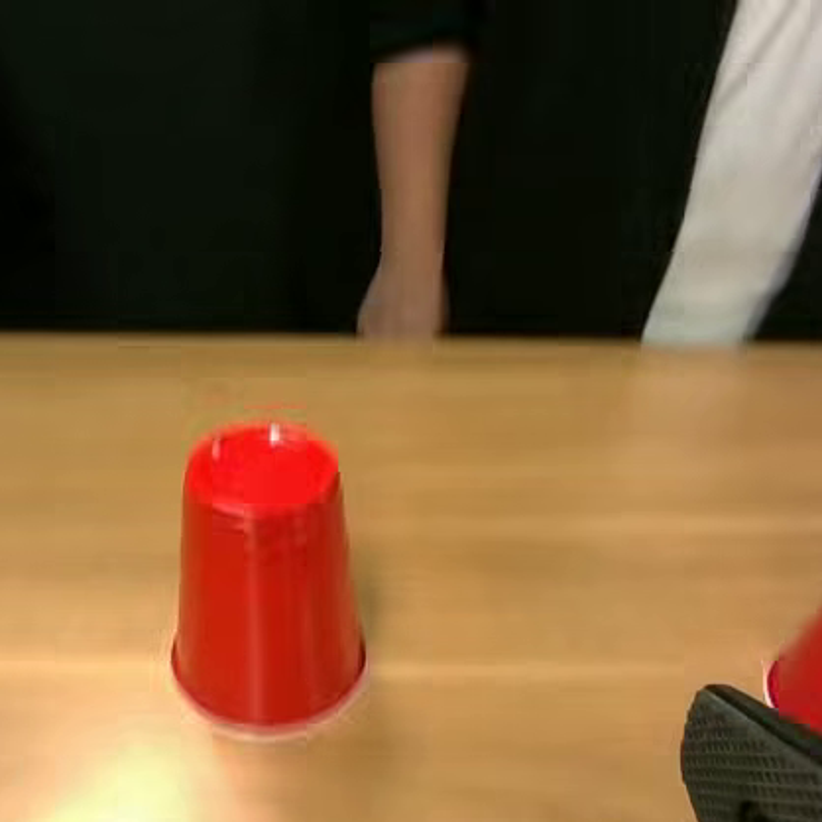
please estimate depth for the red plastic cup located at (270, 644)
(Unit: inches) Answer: 12 in
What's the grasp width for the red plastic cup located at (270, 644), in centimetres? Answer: 7 cm
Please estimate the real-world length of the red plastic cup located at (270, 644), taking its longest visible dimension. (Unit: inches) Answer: 5 in
